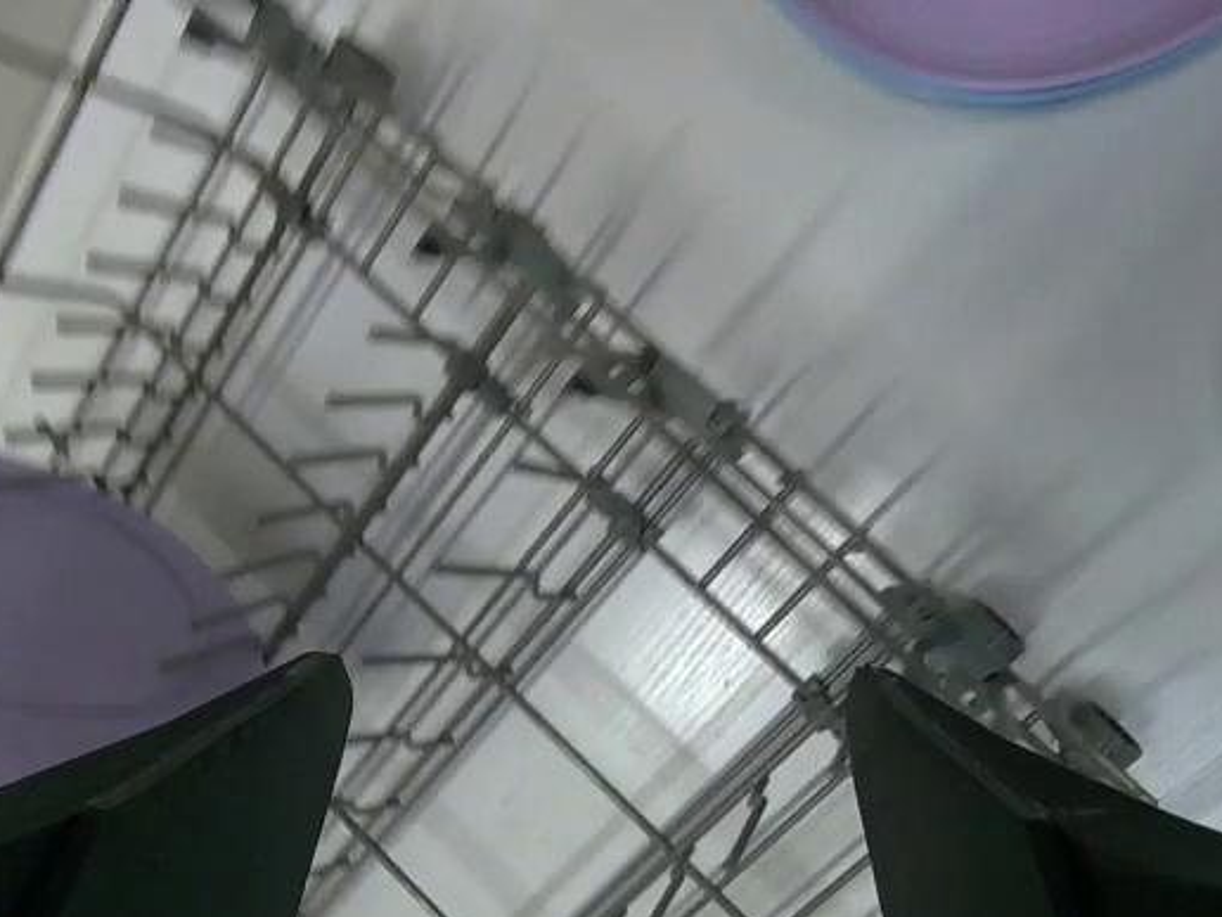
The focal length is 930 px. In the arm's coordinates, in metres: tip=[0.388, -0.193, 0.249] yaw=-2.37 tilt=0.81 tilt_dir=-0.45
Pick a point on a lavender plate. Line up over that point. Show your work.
Lavender plate: at (13, 593)
Going straight down, the gripper lands at: (815, 548)
Offset right in the picture ≈ -0.247 m
Offset up in the picture ≈ -0.011 m
Picture right, in the arm's axes = (cos(yaw), sin(yaw)) = (cos(-2.37), sin(-2.37)) = (-0.717, -0.697)
Picture up, in the arm's axes = (-sin(yaw), cos(yaw)) = (0.697, -0.717)
Move = offset right × picture right + offset up × picture up = -0.247 × (-0.717, -0.697) + (-0.011) × (0.697, -0.717) = (0.169, 0.180) m
Goal = tip + move = (0.388, -0.193) + (0.169, 0.180) = (0.557, -0.013) m
Length of the move = √(0.169² + 0.180²) = 0.247 m
Lined up to begin with (within 0.02 m)? 0.247 ≥ 0.02, so no
